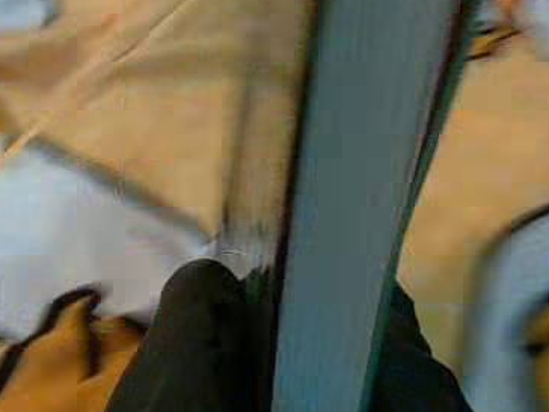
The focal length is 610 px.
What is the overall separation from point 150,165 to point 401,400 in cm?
25.0

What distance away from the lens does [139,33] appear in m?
0.374

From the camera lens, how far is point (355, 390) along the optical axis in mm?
62

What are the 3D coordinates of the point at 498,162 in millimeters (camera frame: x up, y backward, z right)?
(22, -319, 112)

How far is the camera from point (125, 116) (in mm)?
329

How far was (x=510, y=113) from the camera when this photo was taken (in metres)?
0.351

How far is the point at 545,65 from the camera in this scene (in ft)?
1.265

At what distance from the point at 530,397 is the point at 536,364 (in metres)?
0.014

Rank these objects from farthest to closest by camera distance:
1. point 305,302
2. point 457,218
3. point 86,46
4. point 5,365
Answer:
point 86,46 → point 457,218 → point 5,365 → point 305,302

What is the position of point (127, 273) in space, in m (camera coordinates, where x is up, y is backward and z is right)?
(-0.027, -0.240, -0.059)

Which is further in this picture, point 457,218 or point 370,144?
point 457,218

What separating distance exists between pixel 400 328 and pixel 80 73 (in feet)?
1.232

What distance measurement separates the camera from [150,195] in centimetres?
28.2

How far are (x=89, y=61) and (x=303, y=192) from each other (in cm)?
38.9

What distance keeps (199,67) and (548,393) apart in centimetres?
25.0

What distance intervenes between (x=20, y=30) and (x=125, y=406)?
45.6cm

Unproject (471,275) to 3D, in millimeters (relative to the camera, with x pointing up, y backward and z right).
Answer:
(-30, -263, 82)

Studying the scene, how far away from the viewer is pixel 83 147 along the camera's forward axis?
1.014 feet

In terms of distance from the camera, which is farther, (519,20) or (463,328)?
(519,20)

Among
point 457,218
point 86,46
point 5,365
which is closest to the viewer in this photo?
point 5,365

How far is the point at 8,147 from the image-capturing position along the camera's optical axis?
1.177 ft

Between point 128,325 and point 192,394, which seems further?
point 128,325

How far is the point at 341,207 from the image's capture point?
5.9cm
